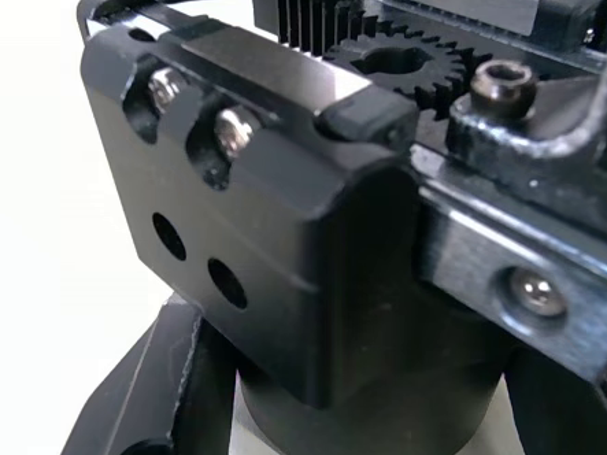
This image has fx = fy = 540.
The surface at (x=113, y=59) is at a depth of 6 centimetres.
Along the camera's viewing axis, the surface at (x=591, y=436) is 6 centimetres out.
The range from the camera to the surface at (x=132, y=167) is 6 centimetres.
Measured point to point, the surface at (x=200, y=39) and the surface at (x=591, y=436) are 7 centimetres apart.
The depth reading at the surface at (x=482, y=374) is 7 centimetres.
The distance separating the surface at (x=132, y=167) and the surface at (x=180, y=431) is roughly 3 centimetres.
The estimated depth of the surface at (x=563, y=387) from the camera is 7 centimetres.
